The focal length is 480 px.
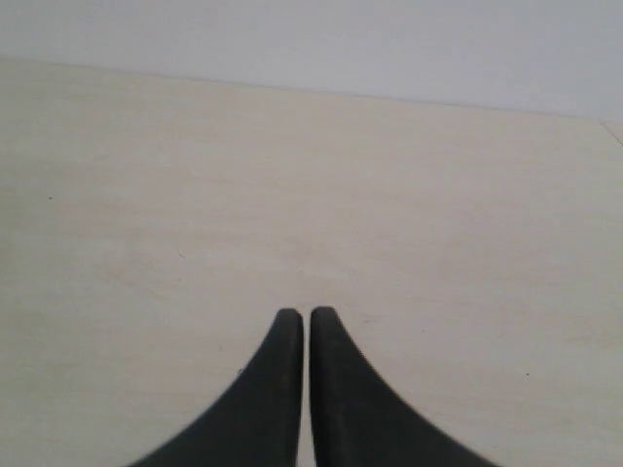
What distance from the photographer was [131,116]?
1.864ft

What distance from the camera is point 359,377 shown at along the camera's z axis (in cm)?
8.3

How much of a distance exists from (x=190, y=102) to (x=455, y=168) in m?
0.335

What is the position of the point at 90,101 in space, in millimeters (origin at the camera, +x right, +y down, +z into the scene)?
(-268, -136, 590)

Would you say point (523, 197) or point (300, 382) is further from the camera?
point (523, 197)

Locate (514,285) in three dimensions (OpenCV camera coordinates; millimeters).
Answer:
(163, 58, 386)

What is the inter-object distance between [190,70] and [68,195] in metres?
0.308

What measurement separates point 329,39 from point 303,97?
0.270 ft

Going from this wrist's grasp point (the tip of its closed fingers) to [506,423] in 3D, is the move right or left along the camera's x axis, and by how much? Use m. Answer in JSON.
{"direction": "right", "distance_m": 0.118}

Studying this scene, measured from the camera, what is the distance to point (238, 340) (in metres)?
0.318

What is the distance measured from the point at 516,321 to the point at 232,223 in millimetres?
240

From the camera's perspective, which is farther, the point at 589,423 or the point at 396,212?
the point at 396,212

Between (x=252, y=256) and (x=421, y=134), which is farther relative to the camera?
(x=421, y=134)

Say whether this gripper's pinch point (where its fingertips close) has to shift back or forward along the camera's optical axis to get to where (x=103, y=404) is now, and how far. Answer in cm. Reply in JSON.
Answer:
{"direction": "forward", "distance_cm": 15.6}

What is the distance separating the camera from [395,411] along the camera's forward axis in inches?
2.88

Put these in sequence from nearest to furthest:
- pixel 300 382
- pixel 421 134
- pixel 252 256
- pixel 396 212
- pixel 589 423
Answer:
pixel 300 382, pixel 589 423, pixel 252 256, pixel 396 212, pixel 421 134

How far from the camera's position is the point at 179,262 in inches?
14.72

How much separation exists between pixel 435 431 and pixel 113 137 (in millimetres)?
521

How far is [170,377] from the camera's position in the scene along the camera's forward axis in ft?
0.959

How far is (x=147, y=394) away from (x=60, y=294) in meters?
0.109

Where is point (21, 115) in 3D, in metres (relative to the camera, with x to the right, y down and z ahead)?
(-0.324, -0.110, 0.545)

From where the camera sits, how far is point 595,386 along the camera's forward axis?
0.315 m

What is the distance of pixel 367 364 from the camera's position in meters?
0.089

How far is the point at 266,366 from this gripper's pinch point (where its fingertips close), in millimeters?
34

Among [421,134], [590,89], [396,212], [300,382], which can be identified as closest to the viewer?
[300,382]

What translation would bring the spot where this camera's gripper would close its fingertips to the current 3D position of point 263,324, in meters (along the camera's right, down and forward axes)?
(-0.032, 0.045, 0.211)

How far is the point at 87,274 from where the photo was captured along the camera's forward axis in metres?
0.355
